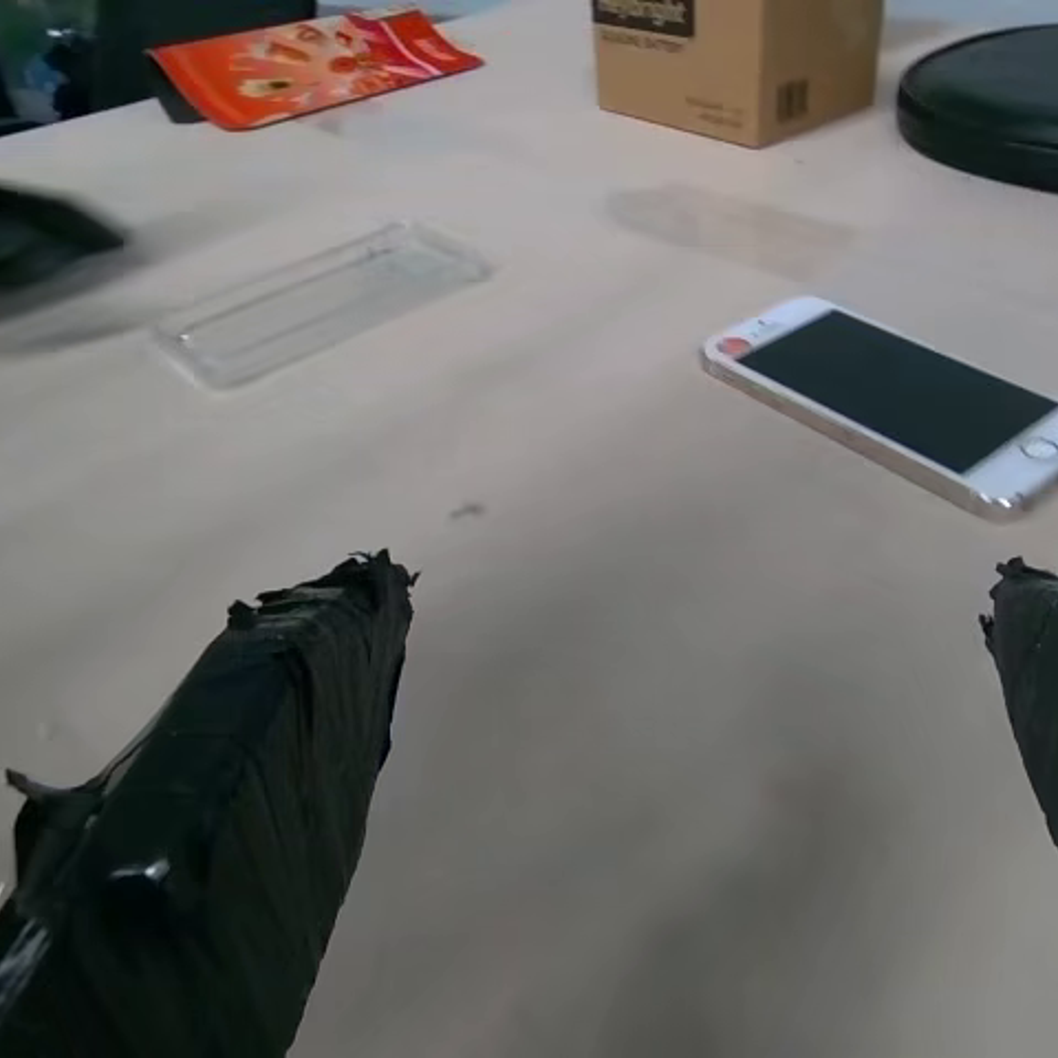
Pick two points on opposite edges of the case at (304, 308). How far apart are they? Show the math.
True span ≈ 12.8 cm
Edges: (175, 365), (456, 243)
Span in the image = √((456 − 175)² + (365 − 243)²) = 306 px
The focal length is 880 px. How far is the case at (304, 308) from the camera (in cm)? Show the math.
Depth = focal length × true span / span in the image = 880 × 12.8 / 306 = 36.8 cm
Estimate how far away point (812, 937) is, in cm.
14.0
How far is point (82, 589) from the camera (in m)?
0.227
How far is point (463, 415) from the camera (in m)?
0.277
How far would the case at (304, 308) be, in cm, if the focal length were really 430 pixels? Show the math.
Depth = focal length × true span / span in the image = 430 × 12.8 / 306 = 18.0 cm
